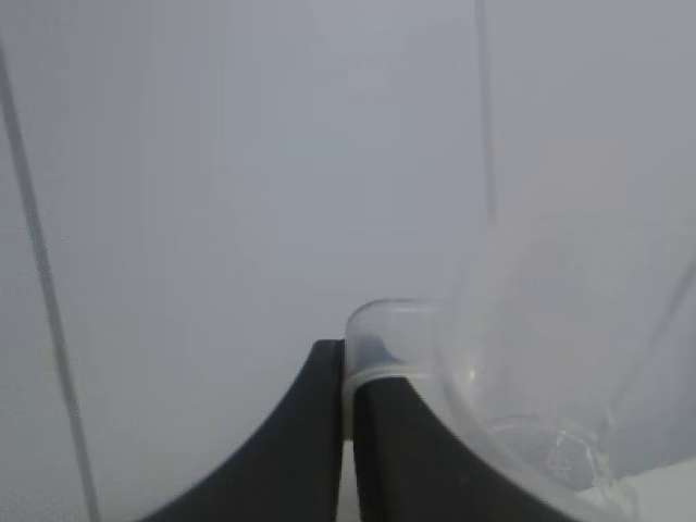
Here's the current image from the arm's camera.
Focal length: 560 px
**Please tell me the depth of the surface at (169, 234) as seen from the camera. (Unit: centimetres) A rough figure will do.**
38

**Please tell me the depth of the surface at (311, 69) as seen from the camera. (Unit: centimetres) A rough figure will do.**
38

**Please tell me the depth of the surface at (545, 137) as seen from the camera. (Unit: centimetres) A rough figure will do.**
43

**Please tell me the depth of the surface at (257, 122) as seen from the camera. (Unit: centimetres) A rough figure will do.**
38

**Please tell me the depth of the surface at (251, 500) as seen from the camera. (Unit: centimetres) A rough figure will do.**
6

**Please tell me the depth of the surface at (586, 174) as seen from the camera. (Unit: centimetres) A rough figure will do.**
44

